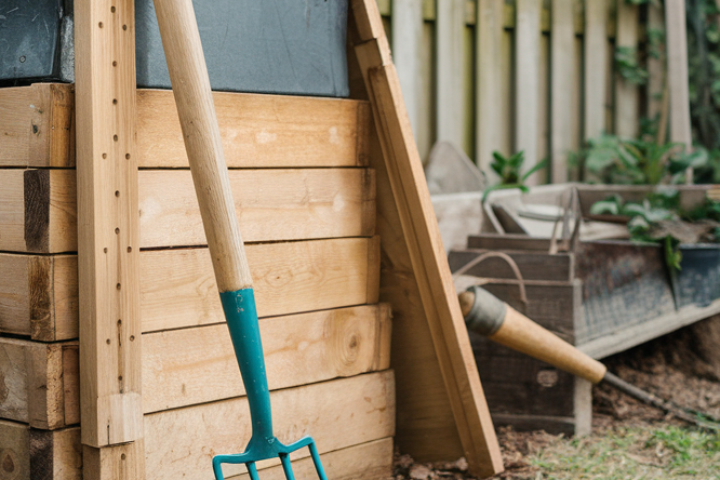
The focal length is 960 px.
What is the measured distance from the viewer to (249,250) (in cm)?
202

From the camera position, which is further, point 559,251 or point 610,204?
point 610,204

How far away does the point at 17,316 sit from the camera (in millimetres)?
1697

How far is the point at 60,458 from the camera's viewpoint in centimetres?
168

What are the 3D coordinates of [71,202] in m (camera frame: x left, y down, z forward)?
(0.52, -0.07, 1.69)

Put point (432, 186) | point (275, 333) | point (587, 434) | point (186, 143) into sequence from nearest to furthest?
point (186, 143), point (275, 333), point (587, 434), point (432, 186)

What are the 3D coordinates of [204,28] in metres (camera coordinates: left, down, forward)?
(0.31, -0.42, 1.87)

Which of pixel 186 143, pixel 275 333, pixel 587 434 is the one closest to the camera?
pixel 186 143

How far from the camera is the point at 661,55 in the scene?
17.0 feet

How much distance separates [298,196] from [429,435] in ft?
2.52

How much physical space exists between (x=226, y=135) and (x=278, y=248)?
289 mm

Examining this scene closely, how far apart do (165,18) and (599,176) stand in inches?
141

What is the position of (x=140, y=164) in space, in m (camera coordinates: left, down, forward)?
(0.42, -0.14, 1.79)

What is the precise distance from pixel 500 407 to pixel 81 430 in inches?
60.8

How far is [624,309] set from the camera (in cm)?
329

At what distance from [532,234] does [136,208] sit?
2.21m

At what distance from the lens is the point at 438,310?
93.1 inches

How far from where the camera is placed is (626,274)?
3.31m

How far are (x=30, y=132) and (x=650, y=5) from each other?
13.8 ft

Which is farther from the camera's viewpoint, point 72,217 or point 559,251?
point 559,251

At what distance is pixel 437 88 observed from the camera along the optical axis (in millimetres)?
4089

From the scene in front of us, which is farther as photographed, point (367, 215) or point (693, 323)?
point (693, 323)

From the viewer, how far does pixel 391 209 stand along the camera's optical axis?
2.38 meters
